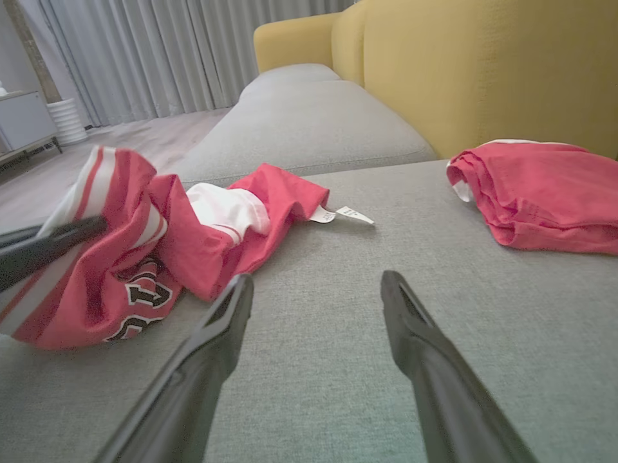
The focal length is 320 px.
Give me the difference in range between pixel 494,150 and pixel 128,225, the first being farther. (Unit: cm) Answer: approximately 8.9cm
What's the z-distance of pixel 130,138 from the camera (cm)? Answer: approximately 271.1cm
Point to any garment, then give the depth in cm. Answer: 119,257, 19.9cm
